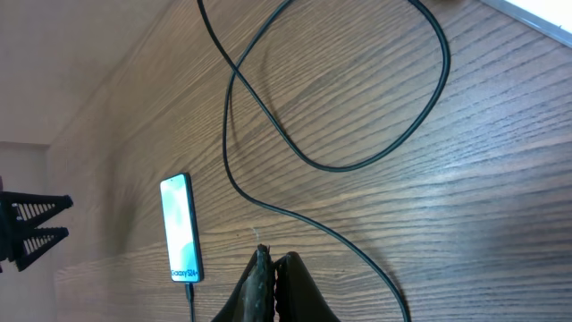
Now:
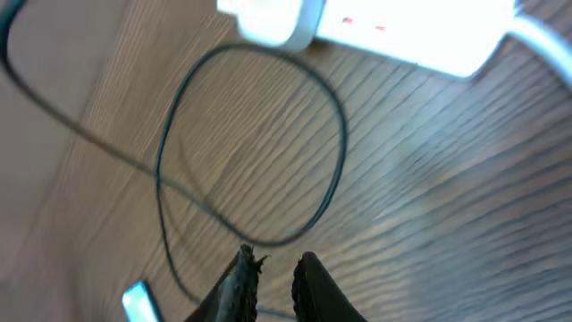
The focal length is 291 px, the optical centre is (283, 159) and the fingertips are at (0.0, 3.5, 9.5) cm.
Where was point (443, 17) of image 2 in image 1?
out of view
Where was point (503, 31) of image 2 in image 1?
out of view
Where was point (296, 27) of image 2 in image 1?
out of view
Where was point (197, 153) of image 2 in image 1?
[281, 69]
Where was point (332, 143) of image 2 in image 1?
[425, 90]
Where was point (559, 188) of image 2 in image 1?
out of view
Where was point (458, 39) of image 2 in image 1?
out of view
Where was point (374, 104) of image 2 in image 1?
[486, 62]
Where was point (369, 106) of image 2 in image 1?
[479, 64]
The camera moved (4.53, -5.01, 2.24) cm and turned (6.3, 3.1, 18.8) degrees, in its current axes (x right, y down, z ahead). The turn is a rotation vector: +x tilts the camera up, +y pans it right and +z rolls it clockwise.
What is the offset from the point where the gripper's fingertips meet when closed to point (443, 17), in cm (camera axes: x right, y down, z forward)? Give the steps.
Match in image 1: out of view, so can't triangulate
Depth ~ 15.6 cm
Right of the camera ~ 8.7 cm
Down from the camera ~ -7.7 cm
Offset = (right, down, depth) - fingertips = (8.7, -7.7, 15.6) - (0.0, 3.5, 9.5) = (8.7, -11.2, 6.1) cm
Is that point where the fingertips would close? no
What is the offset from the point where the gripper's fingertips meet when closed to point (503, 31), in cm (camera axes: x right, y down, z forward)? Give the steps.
Match in image 1: out of view, so can't triangulate
Depth ~ 14.3 cm
Right of the camera ~ 11.0 cm
Down from the camera ~ -6.4 cm
Offset = (right, down, depth) - fingertips = (11.0, -6.4, 14.3) - (0.0, 3.5, 9.5) = (11.0, -9.9, 4.8) cm
Is that point where the fingertips would close? no
